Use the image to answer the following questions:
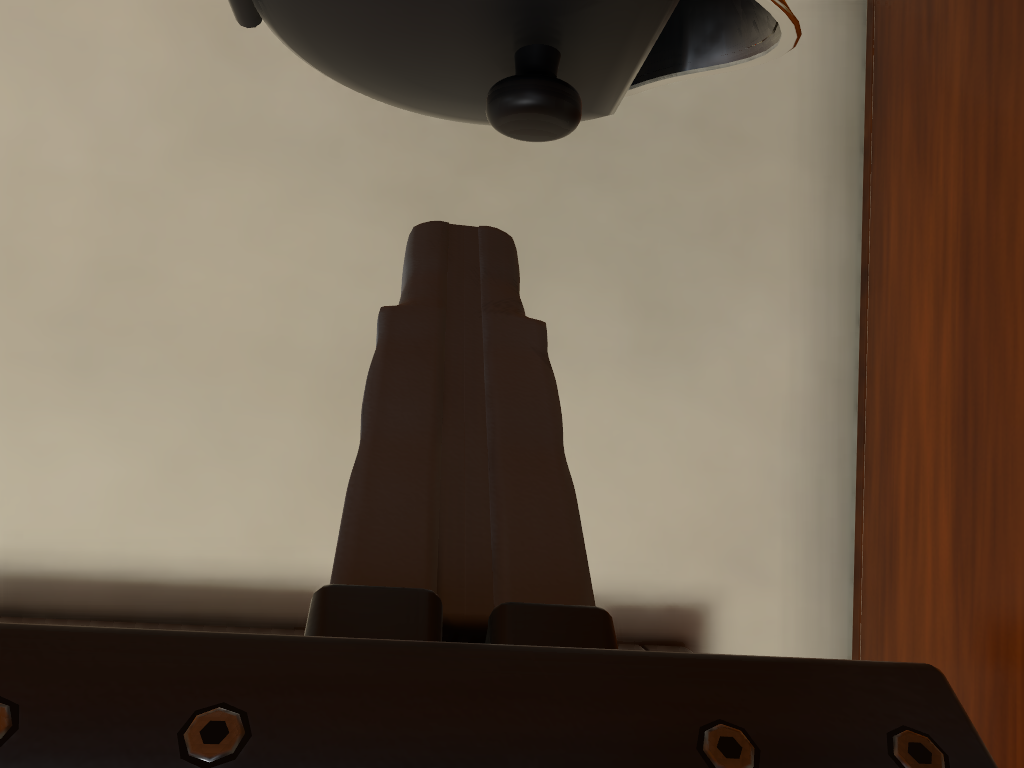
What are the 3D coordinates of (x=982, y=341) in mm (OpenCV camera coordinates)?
(212, -19, 356)

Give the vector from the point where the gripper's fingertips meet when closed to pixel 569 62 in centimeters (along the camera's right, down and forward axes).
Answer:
(2.6, -5.7, 3.7)

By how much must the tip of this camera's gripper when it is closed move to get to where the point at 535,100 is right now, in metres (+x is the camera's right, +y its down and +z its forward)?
(0.017, -0.041, 0.021)

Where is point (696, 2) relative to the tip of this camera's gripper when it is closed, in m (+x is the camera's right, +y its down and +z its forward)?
(0.063, -0.083, 0.059)

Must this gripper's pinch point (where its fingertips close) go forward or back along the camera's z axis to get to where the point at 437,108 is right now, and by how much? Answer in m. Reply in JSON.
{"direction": "forward", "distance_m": 0.072}

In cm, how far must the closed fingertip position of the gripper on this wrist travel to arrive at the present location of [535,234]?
28.5

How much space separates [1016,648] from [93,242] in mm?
470

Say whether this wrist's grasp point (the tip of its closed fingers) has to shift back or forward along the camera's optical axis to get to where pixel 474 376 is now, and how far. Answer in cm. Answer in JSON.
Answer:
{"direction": "back", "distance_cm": 5.1}

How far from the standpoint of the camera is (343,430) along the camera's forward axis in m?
0.420

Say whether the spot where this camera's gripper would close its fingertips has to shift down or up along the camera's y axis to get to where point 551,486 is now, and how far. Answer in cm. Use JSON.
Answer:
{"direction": "down", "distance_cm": 3.8}

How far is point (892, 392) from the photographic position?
42.1 centimetres

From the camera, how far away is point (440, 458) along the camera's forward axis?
9.8 centimetres

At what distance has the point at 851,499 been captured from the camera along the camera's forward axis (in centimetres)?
45.1

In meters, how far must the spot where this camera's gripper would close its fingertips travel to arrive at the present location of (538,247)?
0.283

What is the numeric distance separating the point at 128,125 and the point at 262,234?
0.091 metres

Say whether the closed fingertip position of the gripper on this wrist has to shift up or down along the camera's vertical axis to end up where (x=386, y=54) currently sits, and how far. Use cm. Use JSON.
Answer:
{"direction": "up", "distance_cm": 5.9}

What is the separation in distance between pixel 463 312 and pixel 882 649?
37.6 centimetres

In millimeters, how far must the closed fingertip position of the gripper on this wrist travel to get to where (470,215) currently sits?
283

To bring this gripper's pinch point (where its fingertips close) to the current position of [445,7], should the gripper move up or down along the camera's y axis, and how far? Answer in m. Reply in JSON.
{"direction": "up", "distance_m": 0.060}

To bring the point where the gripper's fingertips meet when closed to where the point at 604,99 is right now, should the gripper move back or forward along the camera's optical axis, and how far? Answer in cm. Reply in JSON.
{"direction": "forward", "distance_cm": 6.2}
